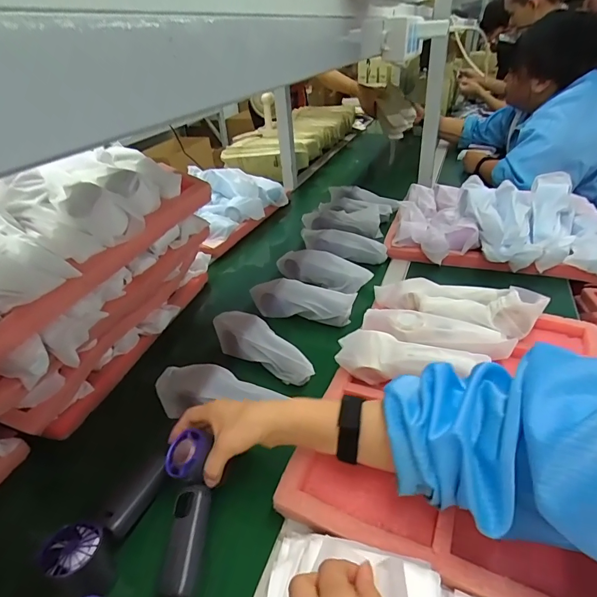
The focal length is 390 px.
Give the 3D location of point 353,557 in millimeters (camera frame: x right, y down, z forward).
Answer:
(48, 227, 339)

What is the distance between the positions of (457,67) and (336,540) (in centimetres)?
254.9

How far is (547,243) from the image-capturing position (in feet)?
2.397

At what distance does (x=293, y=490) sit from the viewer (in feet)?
1.340

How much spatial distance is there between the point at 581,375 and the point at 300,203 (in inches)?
44.79

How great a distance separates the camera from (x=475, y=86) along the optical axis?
2.135m

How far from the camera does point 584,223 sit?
0.803 meters

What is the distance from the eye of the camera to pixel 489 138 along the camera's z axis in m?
1.588

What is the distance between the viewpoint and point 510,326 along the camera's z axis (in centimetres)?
56.5

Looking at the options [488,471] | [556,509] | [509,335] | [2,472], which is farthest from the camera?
[509,335]

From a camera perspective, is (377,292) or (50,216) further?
(377,292)

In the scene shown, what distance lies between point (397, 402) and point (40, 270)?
411 mm

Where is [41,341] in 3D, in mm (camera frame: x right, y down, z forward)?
(-303, 51, 462)

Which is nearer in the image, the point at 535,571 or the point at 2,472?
the point at 535,571

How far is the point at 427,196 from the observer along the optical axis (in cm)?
98.0

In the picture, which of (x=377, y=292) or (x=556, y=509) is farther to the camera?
(x=377, y=292)

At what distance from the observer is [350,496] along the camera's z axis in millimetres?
413

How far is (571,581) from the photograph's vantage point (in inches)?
13.32

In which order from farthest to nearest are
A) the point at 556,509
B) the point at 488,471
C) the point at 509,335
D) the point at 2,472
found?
the point at 509,335
the point at 2,472
the point at 488,471
the point at 556,509

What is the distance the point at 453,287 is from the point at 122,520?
1.796 ft

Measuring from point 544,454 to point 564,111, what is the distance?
1.170m

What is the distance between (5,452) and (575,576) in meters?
0.622

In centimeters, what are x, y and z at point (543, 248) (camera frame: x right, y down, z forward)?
(46.1, -9.3, 73.1)
